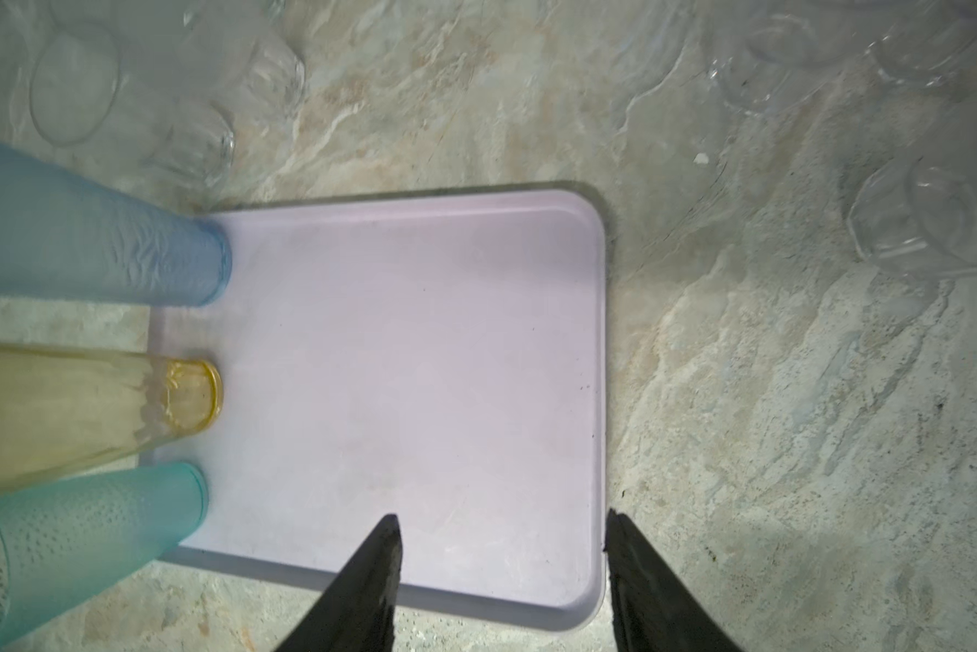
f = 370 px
Going from the bottom of the image toward the top, which do you get to later: the teal tumbler at [102, 525] or the blue tumbler at [120, 244]?
=> the blue tumbler
Relative to the blue tumbler at [120, 244], does the gripper go away from or toward it when sliding slightly right in the camera's view?
=> away from
Is the left half of the image free of the blue tumbler at [120, 244]?
=> no
Which vertical edge of the picture, left or right, is nearest to the teal tumbler at [102, 525]?
=> left
